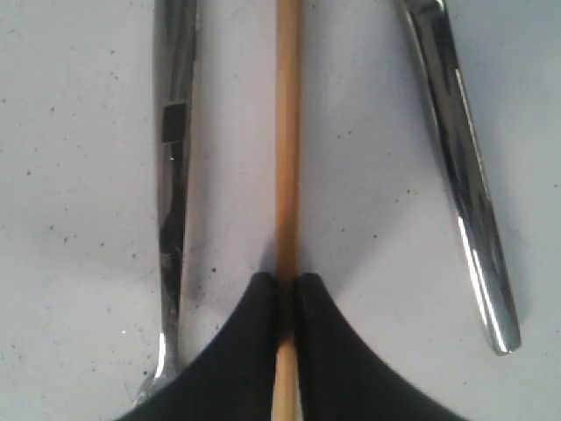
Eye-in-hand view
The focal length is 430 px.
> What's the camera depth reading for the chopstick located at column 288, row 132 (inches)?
4.0 inches
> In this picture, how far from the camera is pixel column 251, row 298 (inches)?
3.9 inches
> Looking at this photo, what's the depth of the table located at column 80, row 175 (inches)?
3.8 inches
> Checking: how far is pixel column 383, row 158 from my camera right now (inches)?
4.2 inches
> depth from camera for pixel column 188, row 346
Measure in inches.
4.3 inches
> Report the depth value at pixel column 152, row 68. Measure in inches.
3.7 inches
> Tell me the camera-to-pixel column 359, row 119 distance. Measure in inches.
4.0 inches
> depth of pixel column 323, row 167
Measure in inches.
4.1 inches
